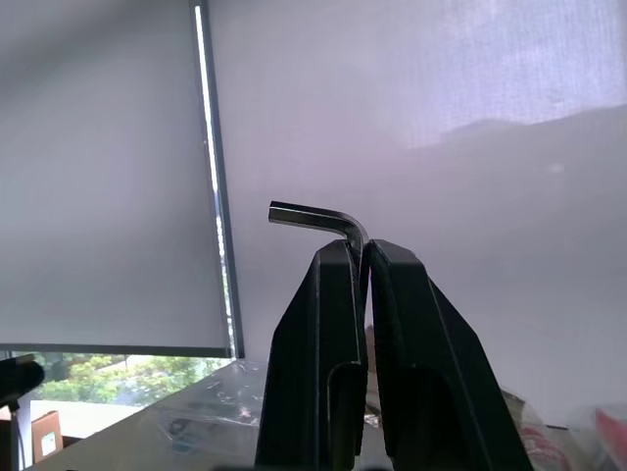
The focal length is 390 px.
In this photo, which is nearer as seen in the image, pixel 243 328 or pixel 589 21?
pixel 589 21

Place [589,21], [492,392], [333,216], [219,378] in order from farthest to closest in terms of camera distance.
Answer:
[219,378] > [589,21] > [333,216] > [492,392]

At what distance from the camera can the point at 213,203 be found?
762 millimetres

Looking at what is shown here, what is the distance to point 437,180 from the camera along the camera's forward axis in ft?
1.912

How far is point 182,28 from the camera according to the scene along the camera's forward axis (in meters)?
0.746

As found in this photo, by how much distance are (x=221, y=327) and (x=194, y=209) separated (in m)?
0.242

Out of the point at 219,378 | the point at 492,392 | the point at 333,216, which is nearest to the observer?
the point at 492,392

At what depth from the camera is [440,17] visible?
551 mm

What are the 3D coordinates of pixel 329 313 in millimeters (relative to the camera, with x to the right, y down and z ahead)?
(3, 13, 67)

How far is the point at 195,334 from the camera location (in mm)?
798

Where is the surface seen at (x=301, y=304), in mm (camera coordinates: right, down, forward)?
(-2, 13, 73)

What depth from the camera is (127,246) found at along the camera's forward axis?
823mm

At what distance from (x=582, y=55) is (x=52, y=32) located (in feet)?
3.239

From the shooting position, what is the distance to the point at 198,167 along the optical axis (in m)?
0.768

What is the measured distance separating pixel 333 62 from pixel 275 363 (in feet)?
2.119

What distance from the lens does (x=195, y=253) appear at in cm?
78.1

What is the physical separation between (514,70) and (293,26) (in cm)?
35.6

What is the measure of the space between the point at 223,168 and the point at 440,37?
43.3cm

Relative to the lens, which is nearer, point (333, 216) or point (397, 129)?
point (333, 216)

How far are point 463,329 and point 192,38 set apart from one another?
0.815 meters

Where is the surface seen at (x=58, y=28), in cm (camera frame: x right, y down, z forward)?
(-54.3, -44.5, 82.4)

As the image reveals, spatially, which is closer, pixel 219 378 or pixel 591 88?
pixel 591 88

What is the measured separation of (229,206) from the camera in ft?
2.475
